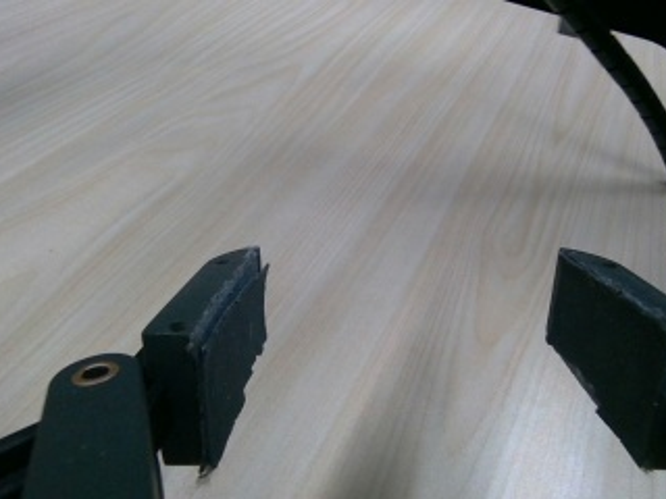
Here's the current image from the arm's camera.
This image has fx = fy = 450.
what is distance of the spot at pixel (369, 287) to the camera 19 cm
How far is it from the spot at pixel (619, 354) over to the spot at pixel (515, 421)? 9 cm
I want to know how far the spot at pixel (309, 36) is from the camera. 32 cm
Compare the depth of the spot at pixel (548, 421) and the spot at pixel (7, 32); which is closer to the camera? the spot at pixel (548, 421)
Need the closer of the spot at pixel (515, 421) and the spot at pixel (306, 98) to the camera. the spot at pixel (515, 421)
